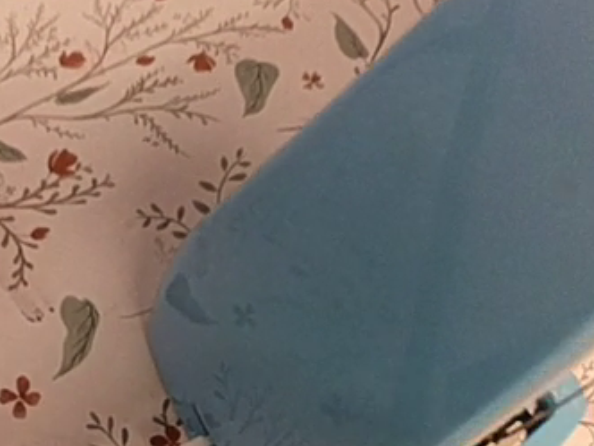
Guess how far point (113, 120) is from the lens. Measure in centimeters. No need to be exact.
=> 23 centimeters
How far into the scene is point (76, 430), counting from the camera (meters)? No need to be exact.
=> 0.17 meters
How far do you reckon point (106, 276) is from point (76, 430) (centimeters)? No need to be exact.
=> 5 centimeters
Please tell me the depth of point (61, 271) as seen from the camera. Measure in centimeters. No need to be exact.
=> 19 centimeters
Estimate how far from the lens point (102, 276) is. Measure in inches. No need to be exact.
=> 8 inches
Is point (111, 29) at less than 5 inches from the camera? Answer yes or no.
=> No
